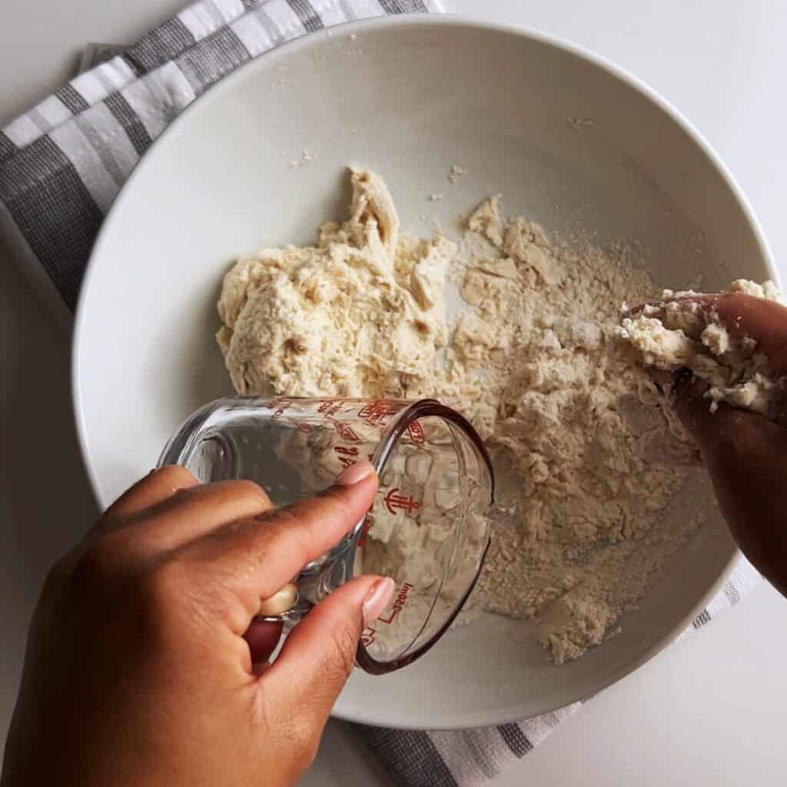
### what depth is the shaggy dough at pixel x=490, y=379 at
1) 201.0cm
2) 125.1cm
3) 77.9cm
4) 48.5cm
4)

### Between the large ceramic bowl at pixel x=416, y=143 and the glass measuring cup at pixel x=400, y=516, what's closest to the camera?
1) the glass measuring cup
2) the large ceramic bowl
1)

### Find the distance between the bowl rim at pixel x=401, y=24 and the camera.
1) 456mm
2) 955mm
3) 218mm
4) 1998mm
1)

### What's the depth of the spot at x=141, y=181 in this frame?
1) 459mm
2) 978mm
1)

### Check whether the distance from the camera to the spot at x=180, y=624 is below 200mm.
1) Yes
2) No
2)

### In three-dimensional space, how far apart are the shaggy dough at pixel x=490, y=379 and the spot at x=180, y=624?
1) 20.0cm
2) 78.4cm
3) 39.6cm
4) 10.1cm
1)

